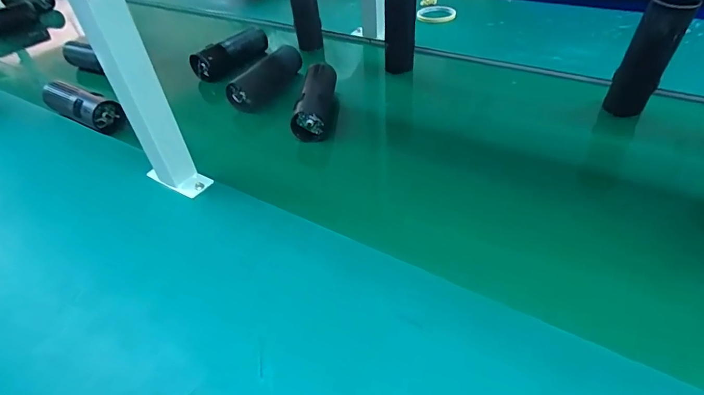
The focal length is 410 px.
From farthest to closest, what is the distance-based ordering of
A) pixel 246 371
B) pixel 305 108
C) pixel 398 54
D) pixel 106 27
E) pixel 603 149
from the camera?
pixel 398 54, pixel 603 149, pixel 305 108, pixel 106 27, pixel 246 371

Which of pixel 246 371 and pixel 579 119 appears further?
pixel 579 119

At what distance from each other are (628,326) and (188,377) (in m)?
0.71

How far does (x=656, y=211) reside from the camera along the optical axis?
2.162 feet

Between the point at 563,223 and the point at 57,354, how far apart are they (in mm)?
801

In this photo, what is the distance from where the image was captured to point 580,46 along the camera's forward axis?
0.77m

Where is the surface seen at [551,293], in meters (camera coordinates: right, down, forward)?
(0.395, 0.191, 0.811)

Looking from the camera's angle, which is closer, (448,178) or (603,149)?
(603,149)

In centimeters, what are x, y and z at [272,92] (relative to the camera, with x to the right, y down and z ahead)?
(-14.2, -18.6, 72.4)

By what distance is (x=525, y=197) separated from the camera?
2.686 feet

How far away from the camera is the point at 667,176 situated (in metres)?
0.63

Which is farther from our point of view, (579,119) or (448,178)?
(448,178)

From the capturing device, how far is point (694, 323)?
628mm

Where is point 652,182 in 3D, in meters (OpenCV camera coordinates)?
(0.479, -0.024, 0.652)

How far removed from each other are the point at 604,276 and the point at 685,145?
0.26m

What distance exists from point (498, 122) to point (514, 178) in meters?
0.12

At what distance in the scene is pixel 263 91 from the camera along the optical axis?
2.348 feet

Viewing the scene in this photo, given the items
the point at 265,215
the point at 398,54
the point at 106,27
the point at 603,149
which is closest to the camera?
the point at 106,27

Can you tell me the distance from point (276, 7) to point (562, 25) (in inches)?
36.48

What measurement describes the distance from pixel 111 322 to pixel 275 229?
0.626 feet

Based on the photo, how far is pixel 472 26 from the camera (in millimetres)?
891

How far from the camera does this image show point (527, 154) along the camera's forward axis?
784 mm

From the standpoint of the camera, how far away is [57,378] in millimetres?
406
